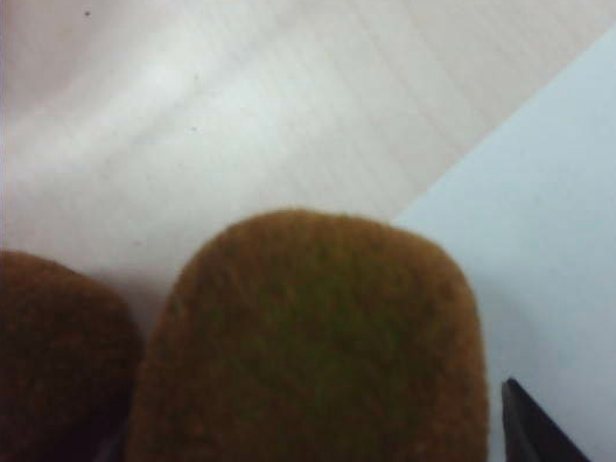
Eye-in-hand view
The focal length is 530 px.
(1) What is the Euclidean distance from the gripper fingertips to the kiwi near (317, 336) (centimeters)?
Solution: 2.5 centimeters from the fingertips.
